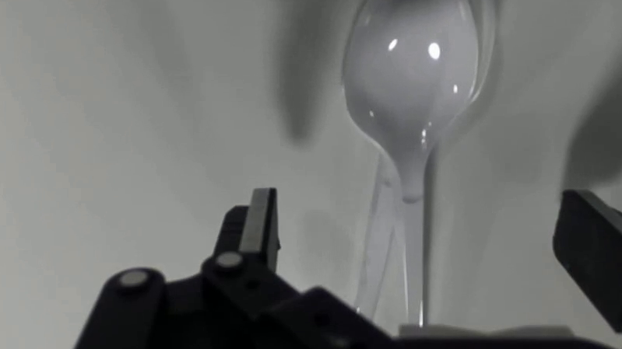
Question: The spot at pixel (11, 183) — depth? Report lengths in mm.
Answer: The camera is 193 millimetres from the spot at pixel (11, 183).

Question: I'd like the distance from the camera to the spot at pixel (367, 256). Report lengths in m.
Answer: 0.182 metres.

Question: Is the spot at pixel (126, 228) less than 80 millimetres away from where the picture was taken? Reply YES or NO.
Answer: NO

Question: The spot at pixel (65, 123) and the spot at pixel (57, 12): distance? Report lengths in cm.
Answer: About 3.7 centimetres, straight-line.

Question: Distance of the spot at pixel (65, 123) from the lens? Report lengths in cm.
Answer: 18.0 centimetres, roughly.

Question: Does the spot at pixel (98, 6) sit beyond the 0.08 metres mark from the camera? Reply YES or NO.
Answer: YES

